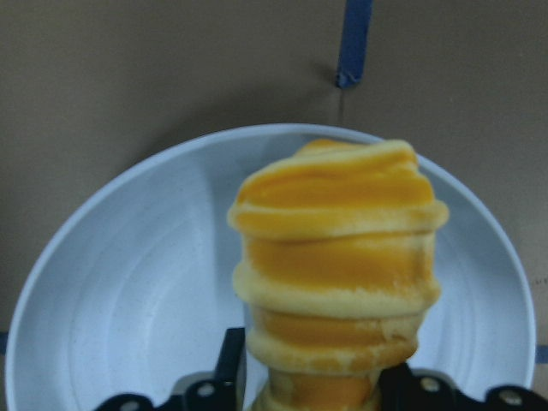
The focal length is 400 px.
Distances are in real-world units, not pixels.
The segment joining the point at 521,227 and the point at 415,331 has a length of 0.100 m.
The camera is separated from the point at 62,271 by 0.138 m.
In camera coordinates, the point at 416,77 has a depth of 0.156 m.
Measured from the camera, the point at 360,131 is 0.158 m away.
The camera is separated from the point at 415,331 by 0.109 m.
Looking through the camera, the point at 491,65 is about 0.157 m away.
